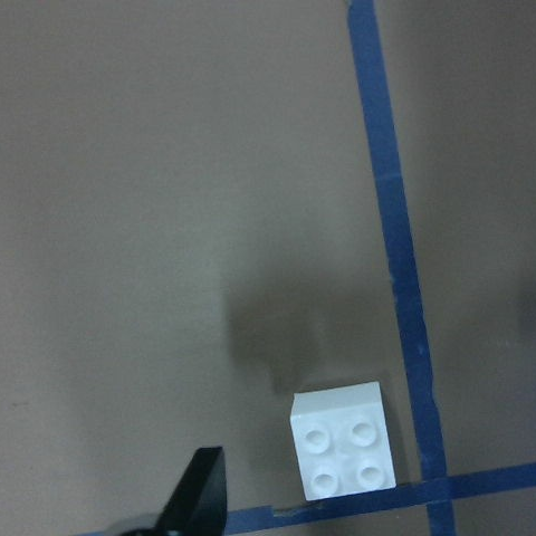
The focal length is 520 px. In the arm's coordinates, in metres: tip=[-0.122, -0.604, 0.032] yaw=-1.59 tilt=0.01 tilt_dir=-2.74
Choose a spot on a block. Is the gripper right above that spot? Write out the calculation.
Block: pixel (345, 440)
Going straight down, the gripper lands at: (375, 434)
Gap right in the picture ≈ -0.010 m
Gap up in the picture ≈ -0.002 m
Picture right, in the arm's axes = (cos(yaw), sin(yaw)) = (cos(-1.59), sin(-1.59)) = (-0.019, -1.000)
Picture up, in the arm's axes = (-sin(yaw), cos(yaw)) = (1.000, -0.019)
Move = gap right × picture right + gap up × picture up = -0.010 × (-0.019, -1.000) + (-0.002) × (1.000, -0.019) = (-0.002, 0.010) m
Goal = tip + move = (-0.122, -0.604) + (-0.002, 0.010) = (-0.124, -0.594) m
Distance to move = √((-0.002)² + 0.010²) = 0.010 m
Lined up (within 0.02 m)? 0.010 < 0.02, so yes
